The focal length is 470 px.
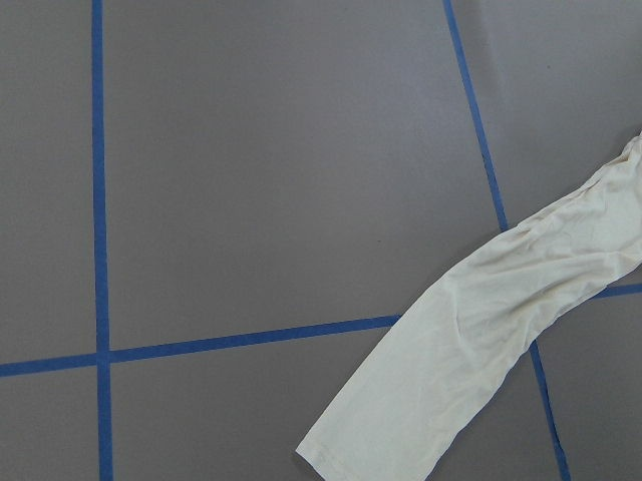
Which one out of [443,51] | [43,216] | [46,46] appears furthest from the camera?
[443,51]

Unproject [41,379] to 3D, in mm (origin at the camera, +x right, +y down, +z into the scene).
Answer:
(-223, 109, 370)

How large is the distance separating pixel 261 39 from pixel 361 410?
1.280 ft

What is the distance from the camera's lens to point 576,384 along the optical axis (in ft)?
1.532

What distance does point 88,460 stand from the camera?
0.362 metres

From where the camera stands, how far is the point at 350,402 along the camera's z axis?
1.353ft

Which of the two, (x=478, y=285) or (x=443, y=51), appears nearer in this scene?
(x=478, y=285)

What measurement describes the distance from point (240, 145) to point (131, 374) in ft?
0.759

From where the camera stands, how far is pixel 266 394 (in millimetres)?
403

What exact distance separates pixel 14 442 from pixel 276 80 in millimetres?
398

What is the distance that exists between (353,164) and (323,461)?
0.282m

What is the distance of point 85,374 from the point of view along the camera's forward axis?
378 millimetres

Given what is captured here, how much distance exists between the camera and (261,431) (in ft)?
1.293

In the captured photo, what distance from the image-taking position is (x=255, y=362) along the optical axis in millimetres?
408

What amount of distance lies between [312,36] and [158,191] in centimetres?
24.4

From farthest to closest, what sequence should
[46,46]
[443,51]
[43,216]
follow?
[443,51] > [46,46] > [43,216]

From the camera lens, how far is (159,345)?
0.396m

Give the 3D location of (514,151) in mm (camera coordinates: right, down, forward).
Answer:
(219, -104, 532)

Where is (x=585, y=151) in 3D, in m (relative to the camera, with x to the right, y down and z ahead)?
(0.314, -0.109, 0.554)

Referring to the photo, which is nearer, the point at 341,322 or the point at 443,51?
the point at 341,322

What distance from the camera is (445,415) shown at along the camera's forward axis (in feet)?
1.395

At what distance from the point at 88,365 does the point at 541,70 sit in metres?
0.590

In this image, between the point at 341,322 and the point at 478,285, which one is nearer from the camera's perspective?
the point at 341,322
